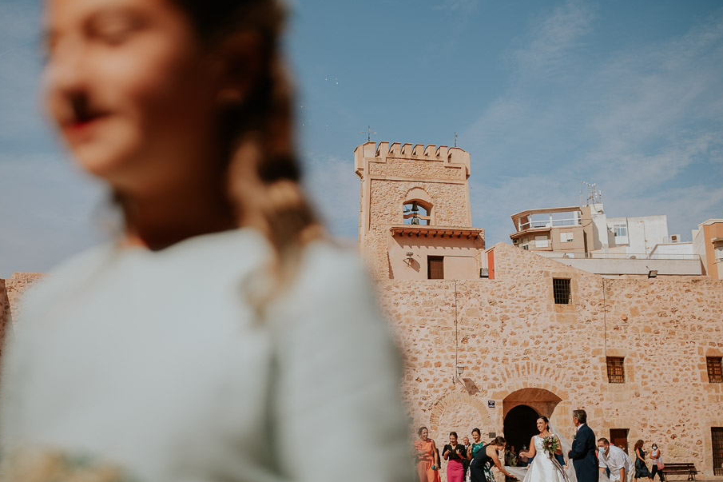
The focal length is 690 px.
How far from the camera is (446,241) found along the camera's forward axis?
81.9 feet

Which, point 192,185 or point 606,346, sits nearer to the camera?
point 192,185

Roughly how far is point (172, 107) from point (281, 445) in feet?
1.04

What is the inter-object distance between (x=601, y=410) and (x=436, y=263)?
8.77 m

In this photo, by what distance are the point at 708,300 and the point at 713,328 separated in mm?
724

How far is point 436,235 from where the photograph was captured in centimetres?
2488

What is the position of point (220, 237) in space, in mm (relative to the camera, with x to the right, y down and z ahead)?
(-136, -4, 662)

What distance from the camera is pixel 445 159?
90.0 feet

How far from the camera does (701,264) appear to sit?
113 ft

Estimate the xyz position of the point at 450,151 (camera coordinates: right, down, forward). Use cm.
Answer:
(350, -354, 2758)

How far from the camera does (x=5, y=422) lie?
0.72 meters

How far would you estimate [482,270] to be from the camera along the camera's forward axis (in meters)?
26.5

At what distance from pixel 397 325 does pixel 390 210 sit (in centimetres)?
2559

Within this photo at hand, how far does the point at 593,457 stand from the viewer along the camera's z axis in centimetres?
855

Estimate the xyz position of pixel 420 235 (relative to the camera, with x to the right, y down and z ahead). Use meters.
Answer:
(2.09, -0.20, 24.75)

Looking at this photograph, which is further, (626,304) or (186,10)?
(626,304)

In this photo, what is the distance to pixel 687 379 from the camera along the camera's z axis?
702 inches

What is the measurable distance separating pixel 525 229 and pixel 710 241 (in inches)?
463

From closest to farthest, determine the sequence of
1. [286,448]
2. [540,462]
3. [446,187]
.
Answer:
[286,448]
[540,462]
[446,187]

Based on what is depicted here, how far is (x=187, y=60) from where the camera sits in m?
0.63

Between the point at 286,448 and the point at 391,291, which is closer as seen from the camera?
the point at 286,448

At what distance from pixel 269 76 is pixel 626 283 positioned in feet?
62.3

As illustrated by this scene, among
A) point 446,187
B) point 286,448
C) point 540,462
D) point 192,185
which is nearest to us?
point 286,448
